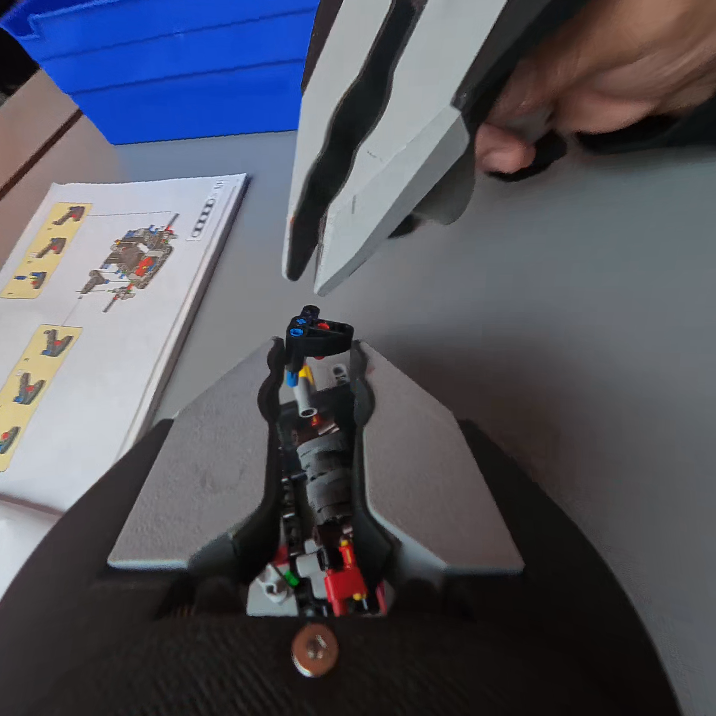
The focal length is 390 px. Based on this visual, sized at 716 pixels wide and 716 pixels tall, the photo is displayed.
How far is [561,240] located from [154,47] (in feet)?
1.000

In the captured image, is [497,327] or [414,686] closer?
[414,686]

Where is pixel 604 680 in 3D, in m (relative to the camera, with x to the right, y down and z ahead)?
(0.032, 0.042, 0.052)

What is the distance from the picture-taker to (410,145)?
0.115 m

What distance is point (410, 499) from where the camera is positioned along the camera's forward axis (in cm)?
7.5

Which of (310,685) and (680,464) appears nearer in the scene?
(310,685)

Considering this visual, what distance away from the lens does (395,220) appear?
0.418 feet

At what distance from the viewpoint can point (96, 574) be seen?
0.183 ft

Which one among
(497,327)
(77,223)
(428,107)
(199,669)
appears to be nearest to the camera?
(199,669)

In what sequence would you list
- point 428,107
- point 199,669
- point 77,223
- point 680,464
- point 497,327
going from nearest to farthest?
point 199,669 < point 428,107 < point 680,464 < point 497,327 < point 77,223

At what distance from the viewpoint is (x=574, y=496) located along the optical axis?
161 mm

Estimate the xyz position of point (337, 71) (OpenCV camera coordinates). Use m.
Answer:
(-0.009, -0.096, 0.137)

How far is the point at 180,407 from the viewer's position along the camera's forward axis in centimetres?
20.9

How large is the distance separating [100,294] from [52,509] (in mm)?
148

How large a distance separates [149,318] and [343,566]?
0.637 feet

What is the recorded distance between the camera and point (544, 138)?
0.724 feet

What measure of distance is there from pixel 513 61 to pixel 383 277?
5.08 inches

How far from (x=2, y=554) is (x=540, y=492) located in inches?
9.28

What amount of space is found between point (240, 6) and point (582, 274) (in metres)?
0.259

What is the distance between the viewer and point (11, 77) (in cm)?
166.4

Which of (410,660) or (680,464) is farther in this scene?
(680,464)

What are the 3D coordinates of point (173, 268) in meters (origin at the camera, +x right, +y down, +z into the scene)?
(-0.129, -0.061, 0.259)

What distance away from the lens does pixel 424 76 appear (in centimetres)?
11.6
